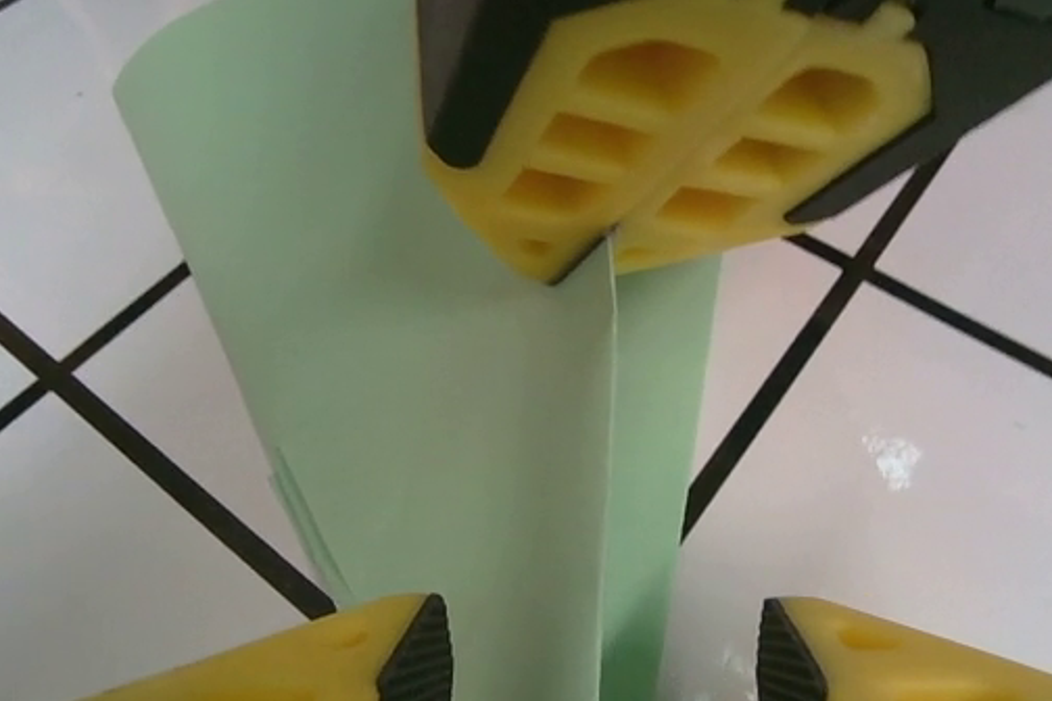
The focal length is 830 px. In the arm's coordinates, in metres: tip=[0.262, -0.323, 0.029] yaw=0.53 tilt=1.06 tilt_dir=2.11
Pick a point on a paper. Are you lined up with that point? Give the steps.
Paper: at (493, 393)
Going straight down, the gripper lands at: (605, 677)
Error right in the picture ≈ -0.019 m
Error up in the picture ≈ 0.045 m
Picture right, in the arm's axes = (cos(yaw), sin(yaw)) = (cos(0.53), sin(0.53)) = (0.863, 0.506)
Picture up, in the arm's axes = (-sin(yaw), cos(yaw)) = (-0.506, 0.863)
Move = error right × picture right + error up × picture up = -0.019 × (0.863, 0.506) + 0.045 × (-0.506, 0.863) = (-0.039, 0.029) m
New position = tip + move = (0.262, -0.323) + (-0.039, 0.029) = (0.223, -0.294) m
Length of the move = √((-0.039)² + 0.029²) = 0.049 m
Lined up (within 0.02 m)? 0.049 ≥ 0.02, so no
